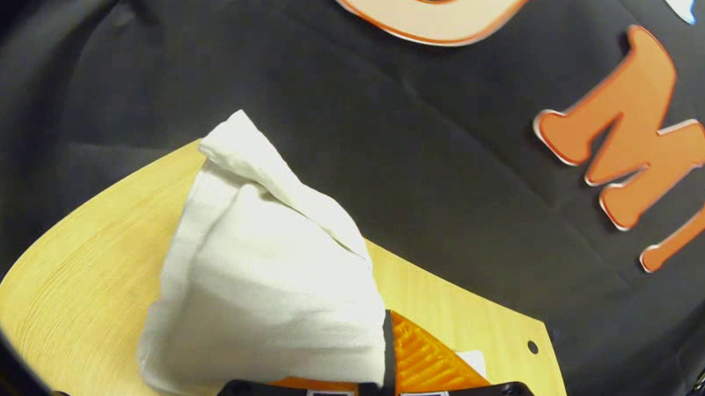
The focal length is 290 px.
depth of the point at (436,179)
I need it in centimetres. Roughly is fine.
45 centimetres
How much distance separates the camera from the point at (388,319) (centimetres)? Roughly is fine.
13 centimetres
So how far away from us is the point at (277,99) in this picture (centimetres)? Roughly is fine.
45 centimetres
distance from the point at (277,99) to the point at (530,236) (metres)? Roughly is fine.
0.56 metres
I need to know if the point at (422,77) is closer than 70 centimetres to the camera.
yes
